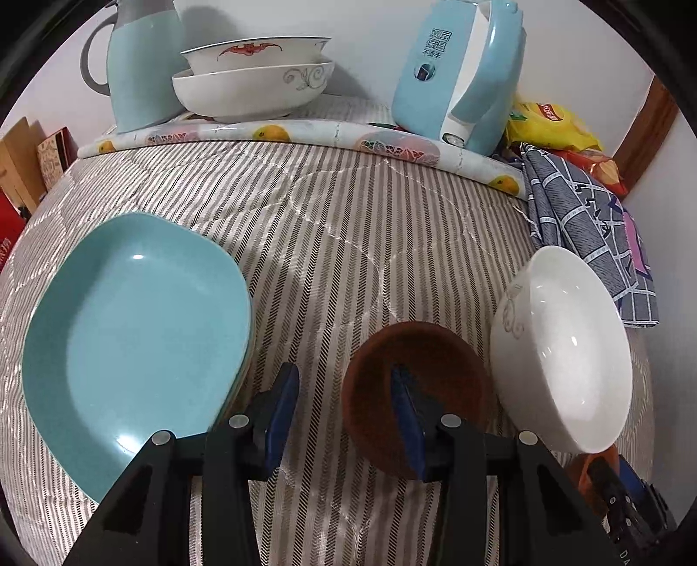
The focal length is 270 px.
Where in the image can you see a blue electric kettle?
[458, 79]

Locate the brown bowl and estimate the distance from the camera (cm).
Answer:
(451, 376), 12.1 cm

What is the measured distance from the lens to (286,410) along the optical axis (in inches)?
3.57

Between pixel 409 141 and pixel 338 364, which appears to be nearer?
pixel 338 364

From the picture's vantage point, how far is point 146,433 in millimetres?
94

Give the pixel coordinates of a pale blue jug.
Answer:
(140, 65)

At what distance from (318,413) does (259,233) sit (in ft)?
0.39

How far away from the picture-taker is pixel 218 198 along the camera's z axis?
7.19 inches

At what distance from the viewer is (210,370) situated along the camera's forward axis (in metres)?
0.11

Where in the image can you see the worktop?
[349, 227]

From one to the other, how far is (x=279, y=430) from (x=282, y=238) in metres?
0.13

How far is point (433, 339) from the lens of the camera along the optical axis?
0.402ft

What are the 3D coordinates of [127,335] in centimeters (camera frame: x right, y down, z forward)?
(-12.1, 1.9, 11.2)

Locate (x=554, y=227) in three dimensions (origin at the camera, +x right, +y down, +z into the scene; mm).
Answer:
(200, -71, 190)

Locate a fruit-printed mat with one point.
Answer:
[305,135]

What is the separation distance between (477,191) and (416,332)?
0.652ft

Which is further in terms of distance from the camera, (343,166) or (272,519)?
(343,166)

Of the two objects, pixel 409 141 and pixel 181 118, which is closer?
pixel 409 141

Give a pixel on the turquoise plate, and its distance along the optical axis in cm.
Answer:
(135, 344), 11.2 cm

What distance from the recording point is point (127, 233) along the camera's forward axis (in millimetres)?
120

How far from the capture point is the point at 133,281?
123 millimetres

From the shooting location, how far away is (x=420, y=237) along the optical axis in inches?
7.44

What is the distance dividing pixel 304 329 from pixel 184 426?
0.08 m
